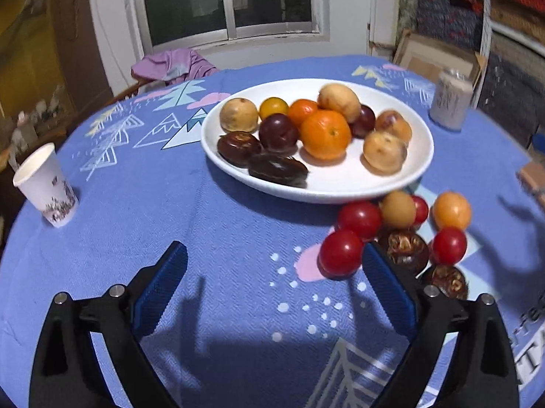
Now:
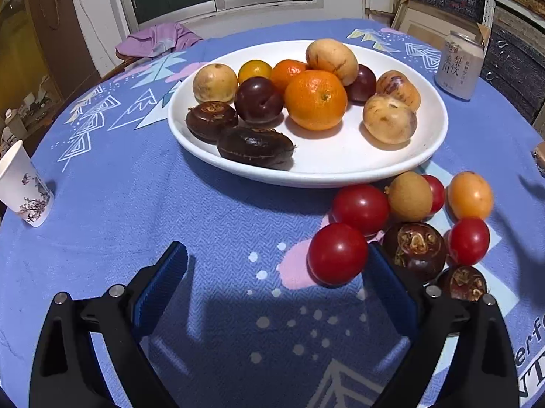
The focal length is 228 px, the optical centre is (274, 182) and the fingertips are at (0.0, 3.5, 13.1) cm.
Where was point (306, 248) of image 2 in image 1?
[317, 250]
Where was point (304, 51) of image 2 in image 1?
[316, 93]
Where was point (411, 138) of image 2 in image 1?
[401, 165]
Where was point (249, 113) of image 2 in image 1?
[270, 143]
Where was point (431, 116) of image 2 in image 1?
[420, 147]
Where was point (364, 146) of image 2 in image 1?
[363, 172]
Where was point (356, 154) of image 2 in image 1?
[356, 179]
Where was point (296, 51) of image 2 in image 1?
[308, 89]
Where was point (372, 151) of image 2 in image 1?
[369, 176]
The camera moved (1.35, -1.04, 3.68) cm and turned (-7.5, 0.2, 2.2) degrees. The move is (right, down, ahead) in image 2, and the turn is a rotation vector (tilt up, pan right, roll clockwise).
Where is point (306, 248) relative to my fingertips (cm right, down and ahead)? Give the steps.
Match in image 1: (317, 250)
Lens distortion: small
Corrected for the turn = (317, 250) rotated by (7.5, -0.2, -2.2) degrees = (317, 217)
Disparity in y = 217 − 248 = -31 px
Pixels from centre = 217 − 182 = 35 px
Depth = (focal length × move down − pixels from centre × move ahead) / disparity = (228 × (-1.04) − 35 × 3.68) / (-31) = (-237.12 − 128.8) / (-31) = -365.92 / (-31) = 11.8 cm
Right of the camera = (x − centre x) × depth / focal length = (306 − 274) × 11.8 / 228 = 1.7 cm
Down from the camera = (y − centre y) × depth / focal length = (248 − 182) × 11.8 / 228 = 3.4 cm
From the fingertips = (right, down, depth) − fingertips = (1.7, 3.4, 11.8) − (0.0, 3.5, 13.1) = (1.7, -0.1, -1.3) cm
Would the fingertips close on that exact spot? yes
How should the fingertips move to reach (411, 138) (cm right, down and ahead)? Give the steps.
Match in image 1: (401, 165)
Lens distortion: noticeable, but triangulation still works here
Corrected for the turn = (401, 165) rotated by (7.5, -0.2, -2.2) degrees = (401, 130)
Disparity in x = 401 − 411 = -10 px
Pixels from centre = 401 − 274 = 127 px
Depth = (focal length × move right − pixels from centre × move ahead) / disparity = (228 × 1.35 − 127 × 3.68) / (-10) = (307.8 − 467.36) / (-10) = -159.56 / (-10) = 16.0 cm
Right of the camera ≈ 11.3 cm
Down from the camera ≈ -3.6 cm
From the fingertips = (right, down, depth) − fingertips = (11.3, -3.6, 16.0) − (0.0, 3.5, 13.1) = (11.3, -7.1, 2.9) cm
Would the fingertips close on that exact spot? no
